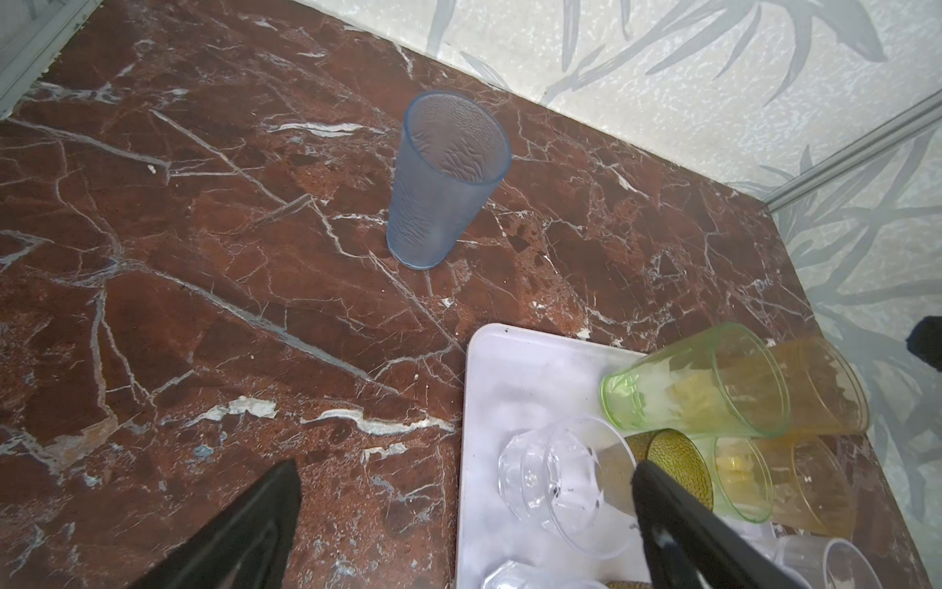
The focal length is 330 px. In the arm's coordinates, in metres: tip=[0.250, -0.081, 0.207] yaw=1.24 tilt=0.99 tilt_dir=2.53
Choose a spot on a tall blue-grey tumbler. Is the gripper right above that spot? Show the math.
Tall blue-grey tumbler: at (453, 160)
Spot straight below the gripper: (369, 473)
Error right in the image ≈ 0.032 m
Error up in the image ≈ 0.240 m
Image right, in the arm's axes = (cos(yaw), sin(yaw)) = (cos(1.24), sin(1.24)) = (0.325, 0.946)
Image up, in the arm's axes = (-sin(yaw), cos(yaw)) = (-0.946, 0.325)
Move = error right × image right + error up × image up = 0.032 × (0.325, 0.946) + 0.240 × (-0.946, 0.325) = (-0.217, 0.108) m
Goal = tip + move = (0.250, -0.081) + (-0.217, 0.108) = (0.033, 0.027) m
Distance to move = √((-0.217)² + 0.108²) = 0.242 m
Lined up (within 0.02 m)? 0.242 ≥ 0.02, so no
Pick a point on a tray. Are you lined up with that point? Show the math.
Tray: at (535, 375)
Spot straight below the gripper: (369, 473)
Error right in the image ≈ 0.157 m
Error up in the image ≈ 0.085 m
Image right, in the arm's axes = (cos(yaw), sin(yaw)) = (cos(1.24), sin(1.24)) = (0.325, 0.946)
Image up, in the arm's axes = (-sin(yaw), cos(yaw)) = (-0.946, 0.325)
Move = error right × image right + error up × image up = 0.157 × (0.325, 0.946) + 0.085 × (-0.946, 0.325) = (-0.029, 0.176) m
Goal = tip + move = (0.250, -0.081) + (-0.029, 0.176) = (0.221, 0.095) m
Distance to move = √((-0.029)² + 0.176²) = 0.178 m
Lined up (within 0.02 m)? 0.178 ≥ 0.02, so no
